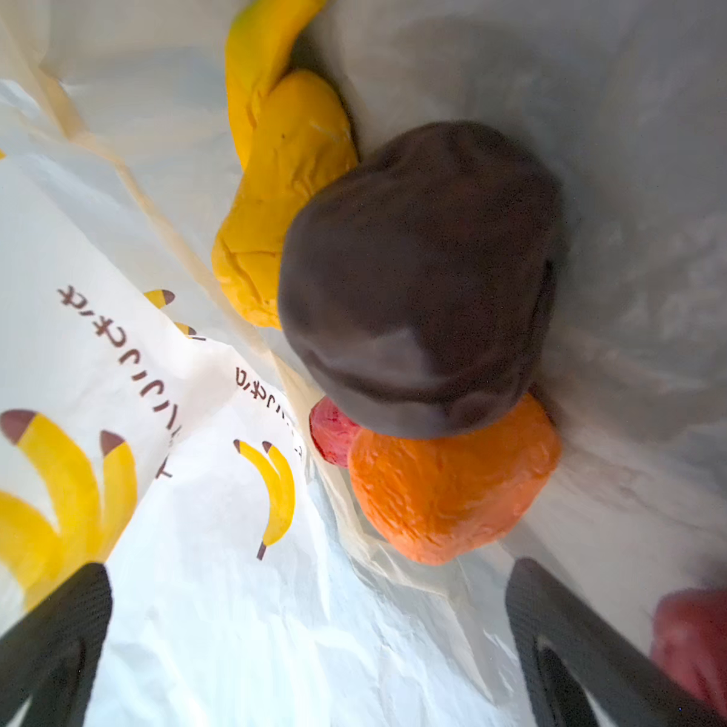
In 'from the camera, the dark brown fruit at pixel (418, 277) is on the ___ of the yellow lemon at pixel (275, 207)', which option is incorrect, right or left?
(a) right
(b) left
Answer: (b)
If this were one lens of a stereo pair, which would show the larger disparity between left and right images: the yellow lemon at pixel (275, 207) or the dark brown fruit at pixel (418, 277)?
(a) the dark brown fruit
(b) the yellow lemon
Answer: (a)
A robot ignoring depth compares the image sizes of the dark brown fruit at pixel (418, 277) and the yellow lemon at pixel (275, 207). Would it underestimate or overestimate the true size of the dark brown fruit at pixel (418, 277) relative to the yellow lemon at pixel (275, 207)?
(a) overestimate
(b) underestimate
Answer: (a)
If this image were projected onto a thin translucent screen, which side of the yellow lemon at pixel (275, 207) would the dark brown fruit at pixel (418, 277) seem to be on, left or right, to someone standing beside the projector?
(a) left
(b) right
Answer: (b)
